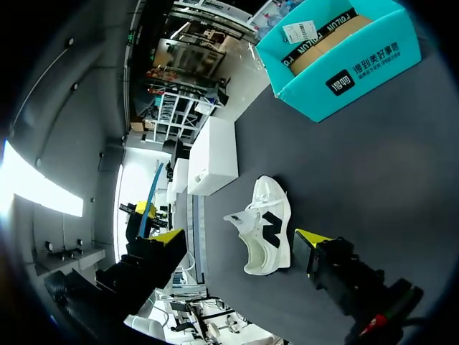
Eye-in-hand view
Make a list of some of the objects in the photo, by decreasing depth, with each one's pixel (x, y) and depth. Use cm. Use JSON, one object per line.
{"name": "white metal rack", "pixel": [171, 123], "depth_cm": 366.8}
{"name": "white box", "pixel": [181, 170], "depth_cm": 158.3}
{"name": "white box", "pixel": [213, 161], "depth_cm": 60.9}
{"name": "white sneaker", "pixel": [262, 225], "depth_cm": 36.7}

